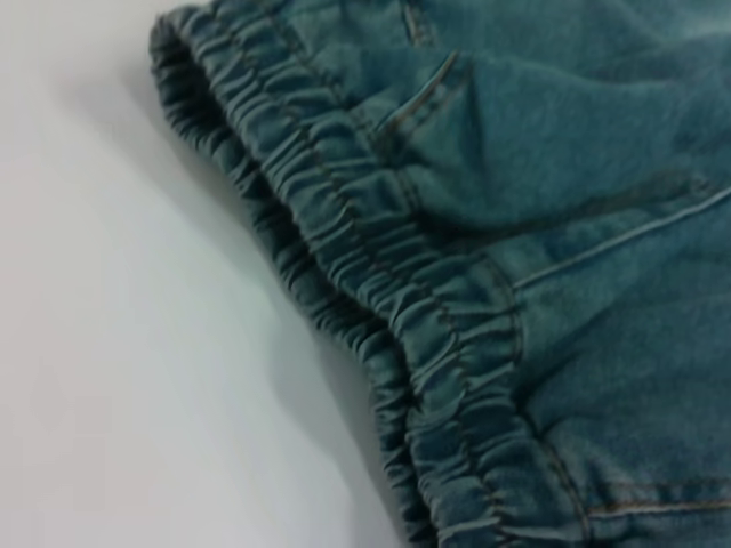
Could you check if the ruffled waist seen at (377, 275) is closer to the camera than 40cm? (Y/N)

Y

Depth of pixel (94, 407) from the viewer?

It's 19.8cm away.

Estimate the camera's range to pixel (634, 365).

I'd estimate 23.2cm.

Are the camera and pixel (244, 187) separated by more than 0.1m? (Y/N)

Y

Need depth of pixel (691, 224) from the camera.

Around 27.2cm.

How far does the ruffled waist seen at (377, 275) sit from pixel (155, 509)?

approx 9.6cm

